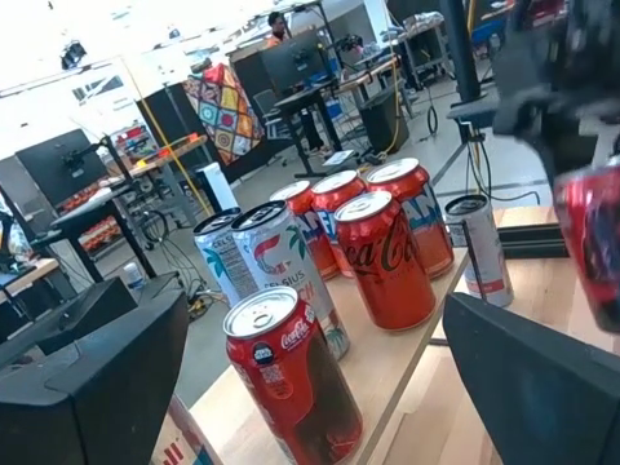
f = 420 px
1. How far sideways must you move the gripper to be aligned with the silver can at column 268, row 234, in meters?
0.020m left.
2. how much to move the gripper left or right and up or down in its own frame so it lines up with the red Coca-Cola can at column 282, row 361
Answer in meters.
0.009m left and 0.105m down.
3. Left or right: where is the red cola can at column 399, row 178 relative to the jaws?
Right.
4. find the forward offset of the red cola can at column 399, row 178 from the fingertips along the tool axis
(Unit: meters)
~0.314m.
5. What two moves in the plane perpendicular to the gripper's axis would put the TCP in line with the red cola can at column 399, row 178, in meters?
0.109m right and 0.033m down.
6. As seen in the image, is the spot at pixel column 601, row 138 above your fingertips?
Yes.
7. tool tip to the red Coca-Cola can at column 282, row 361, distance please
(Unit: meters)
~0.160m.
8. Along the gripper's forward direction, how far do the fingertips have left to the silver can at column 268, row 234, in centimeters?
~22.8cm.
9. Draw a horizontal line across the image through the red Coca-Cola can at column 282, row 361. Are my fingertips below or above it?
Above.
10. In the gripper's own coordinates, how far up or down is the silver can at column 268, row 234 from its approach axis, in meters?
0.061m down.
